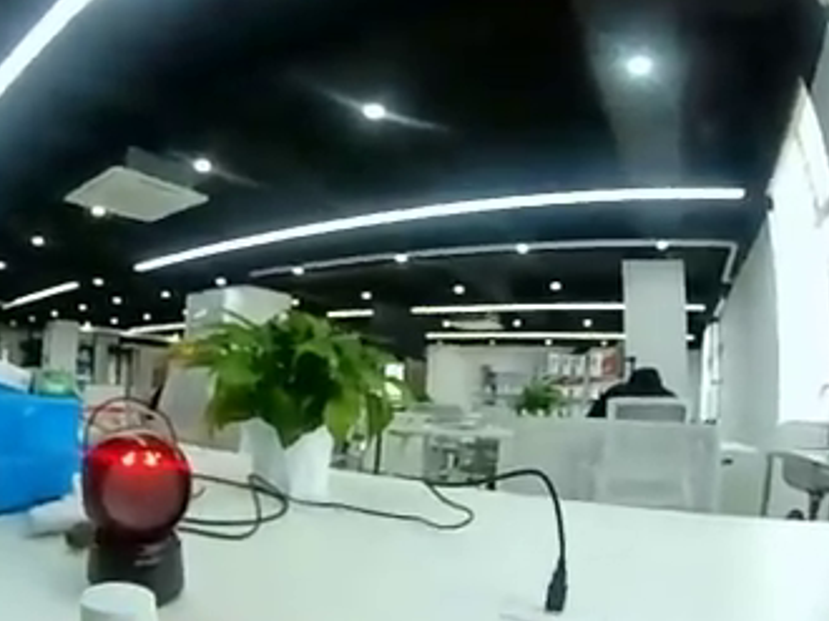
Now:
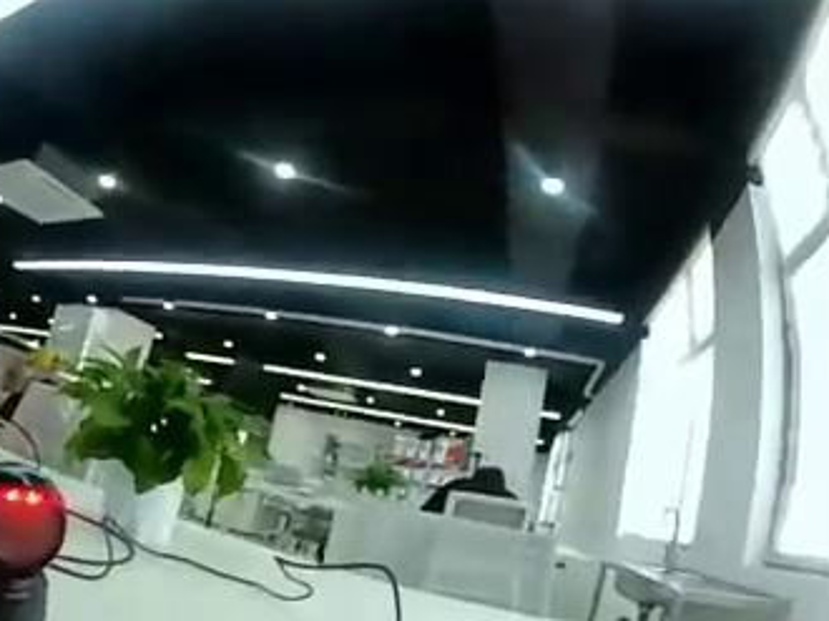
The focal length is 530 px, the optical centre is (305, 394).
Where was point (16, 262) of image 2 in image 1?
[136, 265]
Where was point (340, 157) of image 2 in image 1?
[419, 88]
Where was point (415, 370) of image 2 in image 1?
[555, 285]
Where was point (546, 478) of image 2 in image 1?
[702, 375]
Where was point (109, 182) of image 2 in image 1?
[204, 166]
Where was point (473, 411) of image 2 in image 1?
[618, 316]
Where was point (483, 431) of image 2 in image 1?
[632, 335]
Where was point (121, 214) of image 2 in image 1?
[226, 194]
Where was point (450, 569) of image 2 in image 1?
[619, 480]
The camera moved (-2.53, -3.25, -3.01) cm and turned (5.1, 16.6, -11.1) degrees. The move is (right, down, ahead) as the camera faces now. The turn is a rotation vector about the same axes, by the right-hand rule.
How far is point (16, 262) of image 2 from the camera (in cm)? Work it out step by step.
Match in image 1: (136, 265)
Lens distortion: too large to triangulate
Estimated depth: about 470.8 cm
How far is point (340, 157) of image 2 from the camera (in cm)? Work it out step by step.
Match in image 1: (419, 88)
Lens distortion: too large to triangulate
Estimated depth: about 294.4 cm
